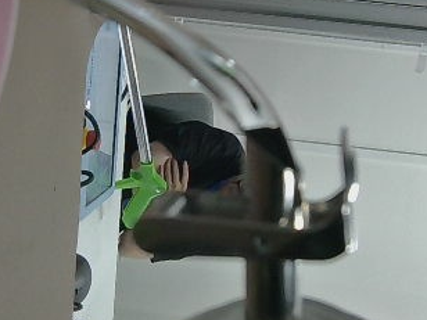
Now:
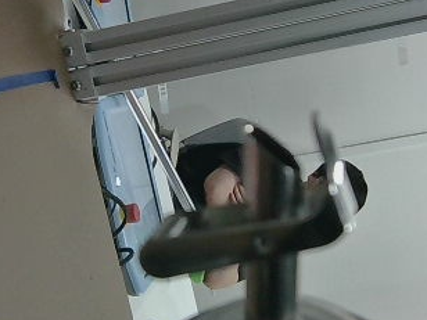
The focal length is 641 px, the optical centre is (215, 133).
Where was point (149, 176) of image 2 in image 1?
[114, 114]
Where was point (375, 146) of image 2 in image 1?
[322, 147]
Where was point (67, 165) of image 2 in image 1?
[63, 70]
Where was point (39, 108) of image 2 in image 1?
[55, 3]
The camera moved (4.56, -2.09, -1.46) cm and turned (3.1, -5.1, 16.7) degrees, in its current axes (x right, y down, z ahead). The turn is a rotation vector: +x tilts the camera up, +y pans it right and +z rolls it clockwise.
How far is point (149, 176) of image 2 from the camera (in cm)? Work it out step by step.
Match in image 1: (114, 114)
Lens distortion: small
Corrected for the turn = (114, 114) rotated by (-3.1, 5.1, -16.7) degrees = (175, 170)
Disparity in x = 175 - 149 = 26 px
Pixels from centre = 175 - 215 = -40 px
Depth = (focal length * move right - pixels from centre * move ahead) / disparity = (641 * 4.56 - (-40) * (-1.46)) / 26 = (2922.96 - 58.4) / 26 = 2864.56 / 26 = 110.2 cm
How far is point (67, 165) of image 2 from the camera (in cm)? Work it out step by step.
Match in image 1: (63, 70)
Lens distortion: small
Corrected for the turn = (63, 70) rotated by (-3.1, 5.1, -16.7) degrees = (115, 142)
Disparity in x = 115 - 67 = 48 px
Pixels from centre = 115 - 215 = -100 px
Depth = (focal length * move right - pixels from centre * move ahead) / disparity = (641 * 4.56 - (-100) * (-1.46)) / 48 = (2922.96 - 146) / 48 = 2776.96 / 48 = 57.9 cm
